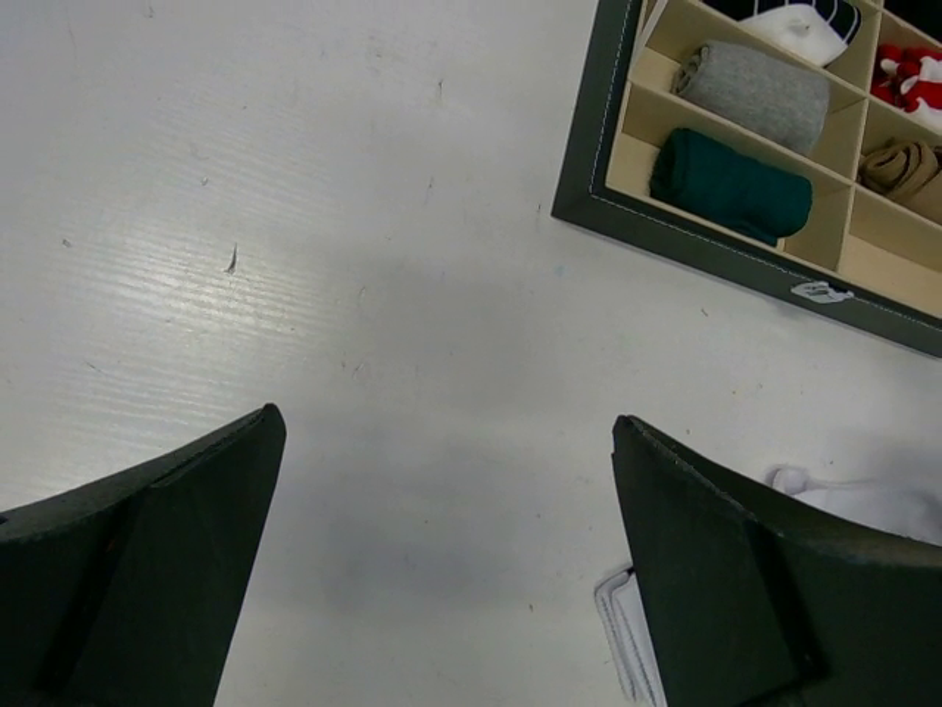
Q1. Would a gripper nudging the teal roll at <701, 176> straight to the image's vertical midline push it right or left?
(A) left (B) right
A1. (A)

Q2. Which vertical line of a 3x3 composition grid lies closer to the grey roll at <770, 96>: left or right?
(A) right (B) left
A2. (A)

Q3. Is the left half of the image free of the teal roll at <701, 176>?
(A) yes (B) no
A3. (A)

